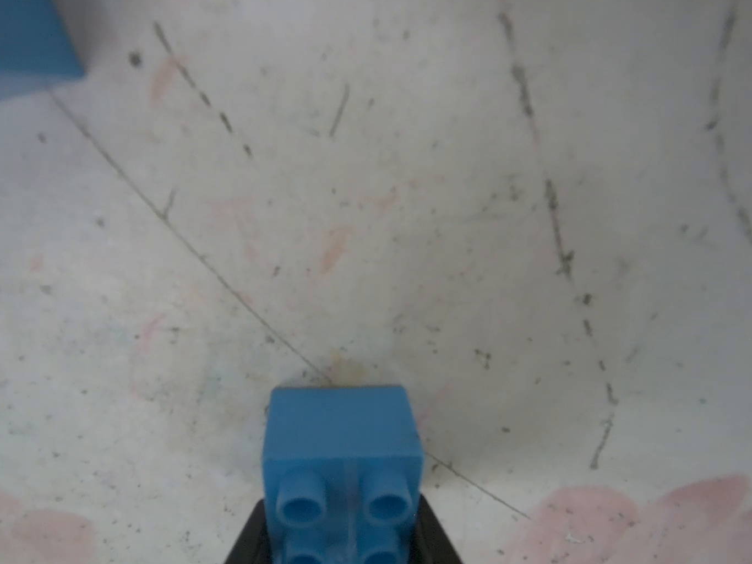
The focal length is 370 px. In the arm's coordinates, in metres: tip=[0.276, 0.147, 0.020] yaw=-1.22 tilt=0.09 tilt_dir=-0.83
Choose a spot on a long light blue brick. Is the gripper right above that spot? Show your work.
Long light blue brick: pixel (342, 430)
Spot straight below the gripper: (336, 520)
Gap right in the picture ≈ 0.001 m
Gap up in the picture ≈ 0.032 m
Picture right, in the arm's axes = (cos(yaw), sin(yaw)) = (cos(-1.22), sin(-1.22)) = (0.344, -0.939)
Picture up, in the arm's axes = (-sin(yaw), cos(yaw)) = (0.939, 0.344)
Move = gap right × picture right + gap up × picture up = 0.001 × (0.344, -0.939) + 0.032 × (0.939, 0.344) = (0.030, 0.010) m
Target = tip + move = (0.276, 0.147) + (0.030, 0.010) = (0.306, 0.157) m
Length of the move = √(0.030² + 0.010²) = 0.032 m
Lined up (within 0.02 m)? 0.032 ≥ 0.02, so no
